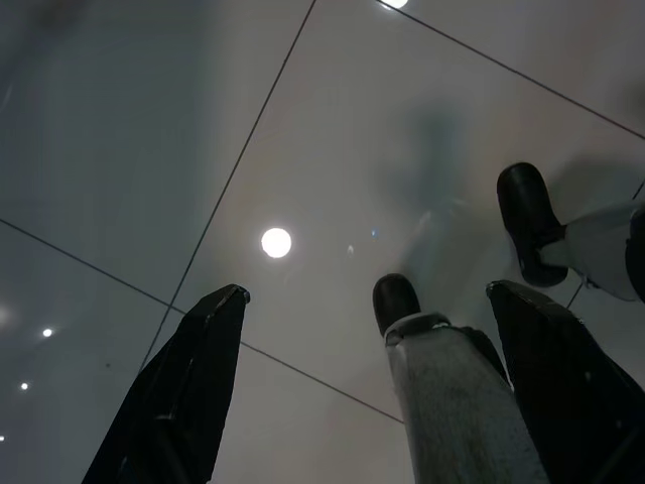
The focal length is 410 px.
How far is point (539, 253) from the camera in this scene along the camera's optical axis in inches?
24.93

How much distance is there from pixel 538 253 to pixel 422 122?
274mm

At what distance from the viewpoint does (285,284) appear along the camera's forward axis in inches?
27.35

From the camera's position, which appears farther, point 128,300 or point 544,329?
point 128,300

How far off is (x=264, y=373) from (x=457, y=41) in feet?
2.05

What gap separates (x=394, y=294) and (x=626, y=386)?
59.8cm

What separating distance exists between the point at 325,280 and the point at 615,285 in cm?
40.7

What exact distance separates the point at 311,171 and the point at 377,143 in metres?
0.12

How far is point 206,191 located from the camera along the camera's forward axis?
689 mm

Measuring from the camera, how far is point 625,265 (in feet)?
1.20

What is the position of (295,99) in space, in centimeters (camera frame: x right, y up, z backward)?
(-5.0, 22.7, -66.2)

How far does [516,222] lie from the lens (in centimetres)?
65.0

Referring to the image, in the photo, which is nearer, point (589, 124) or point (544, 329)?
point (544, 329)

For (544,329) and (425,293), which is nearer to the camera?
(544,329)

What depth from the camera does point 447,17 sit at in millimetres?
631

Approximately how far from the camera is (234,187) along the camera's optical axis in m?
0.69

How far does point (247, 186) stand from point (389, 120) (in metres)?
0.26

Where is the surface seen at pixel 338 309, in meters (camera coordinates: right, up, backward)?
(0.019, -0.118, -0.693)

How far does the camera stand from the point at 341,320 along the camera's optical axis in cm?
69.5

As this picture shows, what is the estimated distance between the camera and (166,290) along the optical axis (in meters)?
0.71

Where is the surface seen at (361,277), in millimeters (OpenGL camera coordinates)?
(58, -64, -687)
